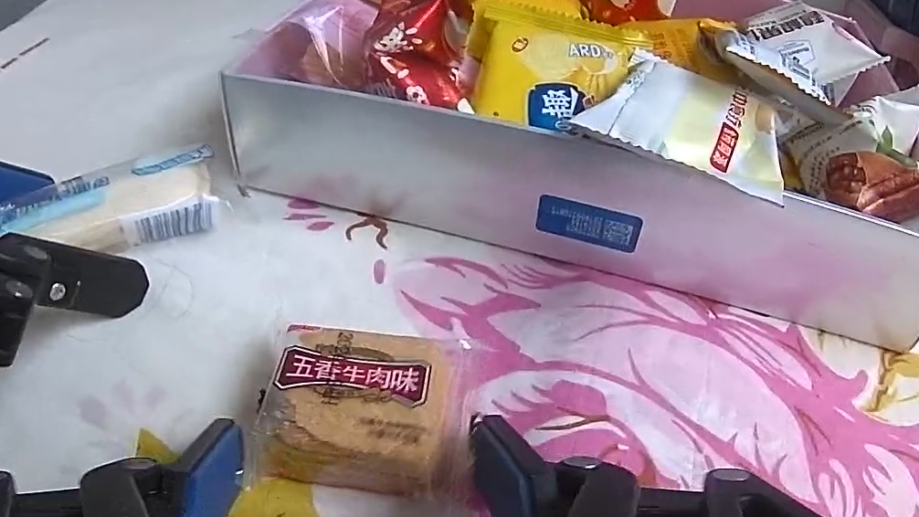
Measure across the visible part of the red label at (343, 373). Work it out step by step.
True size ~ 3.1 cm
Endpoints: (279, 366), (428, 384)
Apparent size = sqrt((428 - 279)**2 + (384 - 366)**2) = 150 px
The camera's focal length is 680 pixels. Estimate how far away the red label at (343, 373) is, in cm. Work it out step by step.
Distance from the camera = focal length * true size / apparent size = 680 * 3.1 / 150 = 14.1 cm
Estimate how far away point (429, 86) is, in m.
0.20
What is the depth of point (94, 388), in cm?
18.1
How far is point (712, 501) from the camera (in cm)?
7.8
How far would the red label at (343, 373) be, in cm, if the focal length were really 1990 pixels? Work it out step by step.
Distance from the camera = focal length * true size / apparent size = 1990 * 3.1 / 150 = 41.1 cm
